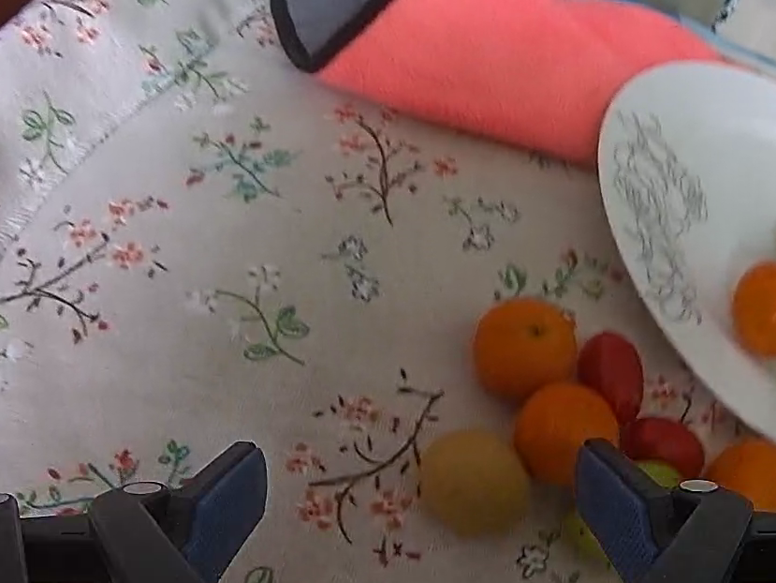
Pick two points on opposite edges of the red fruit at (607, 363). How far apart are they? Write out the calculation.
True size ~ 2.5 cm
Edges: (587, 342), (641, 400)
Apparent size = sqrt((641 - 587)**2 + (400 - 342)**2) = 79 px
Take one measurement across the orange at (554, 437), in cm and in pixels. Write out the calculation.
True size ~ 2.7 cm
Edges: (527, 466), (597, 394)
Apparent size = sqrt((597 - 527)**2 + (466 - 394)**2) = 100 px
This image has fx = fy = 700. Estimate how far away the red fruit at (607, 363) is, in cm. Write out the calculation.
Distance = focal length * true size / apparent size = 700 * 2.5 / 79 = 22.2 cm
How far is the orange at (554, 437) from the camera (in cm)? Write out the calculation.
Distance = focal length * true size / apparent size = 700 * 2.7 / 100 = 18.9 cm
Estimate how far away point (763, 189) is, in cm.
29.0
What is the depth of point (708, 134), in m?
0.29
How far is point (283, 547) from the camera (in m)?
0.18
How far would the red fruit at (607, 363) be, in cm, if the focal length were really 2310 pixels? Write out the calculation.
Distance = focal length * true size / apparent size = 2310 * 2.5 / 79 = 73.1 cm
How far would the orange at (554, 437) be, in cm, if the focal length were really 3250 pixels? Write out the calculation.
Distance = focal length * true size / apparent size = 3250 * 2.7 / 100 = 87.8 cm
